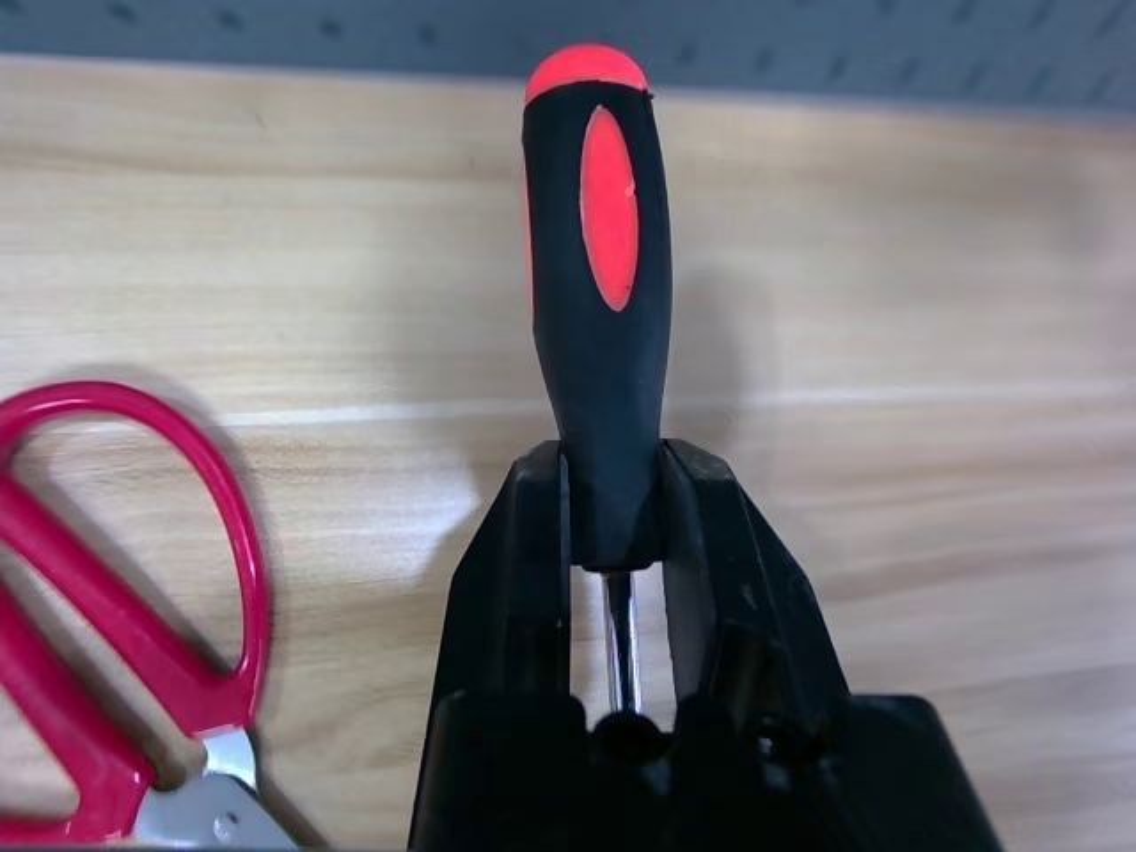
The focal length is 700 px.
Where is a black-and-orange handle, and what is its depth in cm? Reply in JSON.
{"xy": [597, 302], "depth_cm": 11.7}
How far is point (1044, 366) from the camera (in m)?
0.210
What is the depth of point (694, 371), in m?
0.191
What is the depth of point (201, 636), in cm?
15.3
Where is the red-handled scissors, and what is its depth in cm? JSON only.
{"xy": [109, 611], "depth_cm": 14.6}
